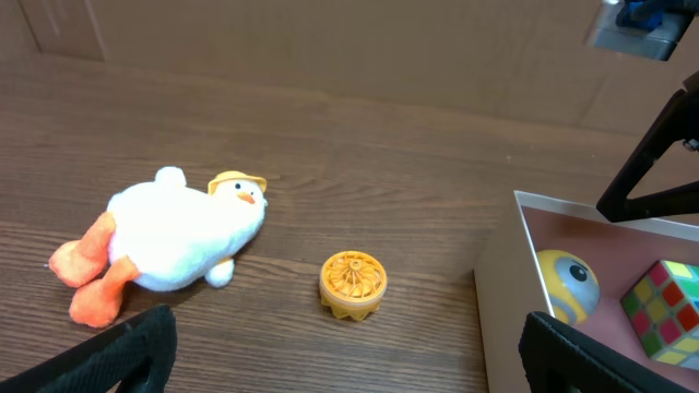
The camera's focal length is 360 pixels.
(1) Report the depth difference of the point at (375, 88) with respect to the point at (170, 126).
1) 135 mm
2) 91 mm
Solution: 1
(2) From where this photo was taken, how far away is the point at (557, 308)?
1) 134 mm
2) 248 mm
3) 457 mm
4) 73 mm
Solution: 2
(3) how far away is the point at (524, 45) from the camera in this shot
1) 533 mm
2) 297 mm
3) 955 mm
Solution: 1
